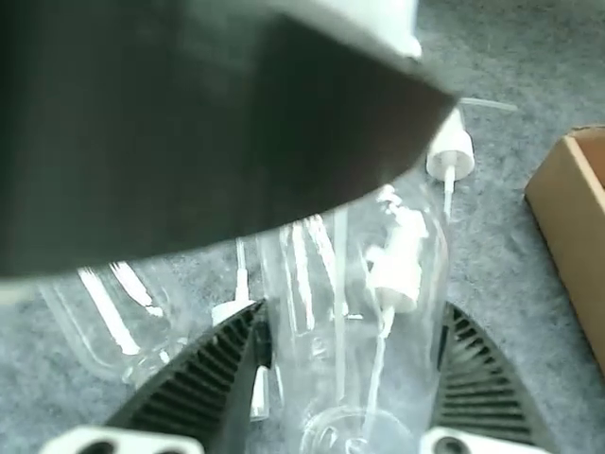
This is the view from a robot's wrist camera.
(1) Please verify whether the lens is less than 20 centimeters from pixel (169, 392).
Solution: Yes.
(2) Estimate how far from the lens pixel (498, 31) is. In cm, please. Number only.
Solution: 31.1
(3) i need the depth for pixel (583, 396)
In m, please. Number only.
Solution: 0.175
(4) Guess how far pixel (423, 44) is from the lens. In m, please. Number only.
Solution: 0.298
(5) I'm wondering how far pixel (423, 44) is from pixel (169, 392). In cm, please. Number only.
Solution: 28.5
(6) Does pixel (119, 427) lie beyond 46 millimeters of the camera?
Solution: Yes.
